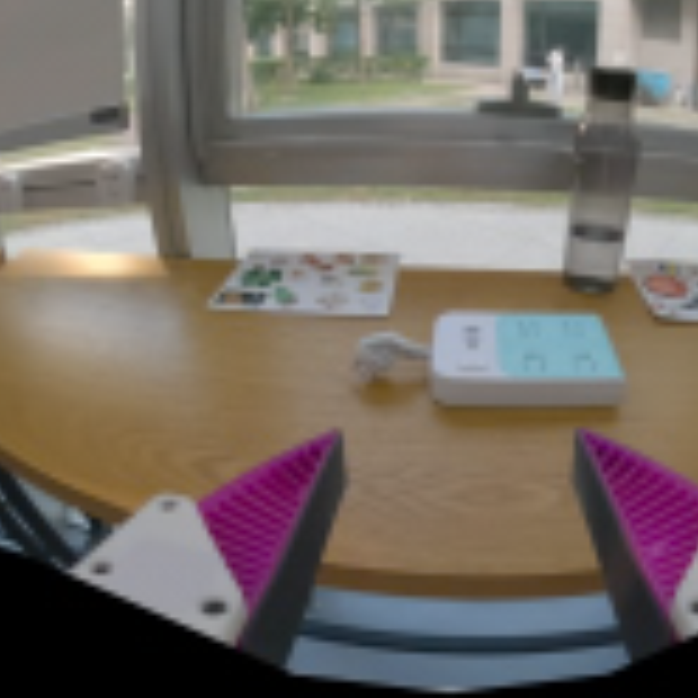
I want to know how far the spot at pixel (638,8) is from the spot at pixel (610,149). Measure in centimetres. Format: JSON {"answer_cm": 27.2}
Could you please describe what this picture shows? A gripper with magenta ribbed fingers is held open in front of a wooden table by a window, with a white and teal power strip, a bottle and printed sheets on the table.
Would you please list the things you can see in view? I can see a wooden table, a power strip with its plug, a bottle, two colourful printed sheets, a window and gripper fingers.
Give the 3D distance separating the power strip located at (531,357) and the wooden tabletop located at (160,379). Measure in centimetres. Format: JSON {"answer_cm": 33.1}
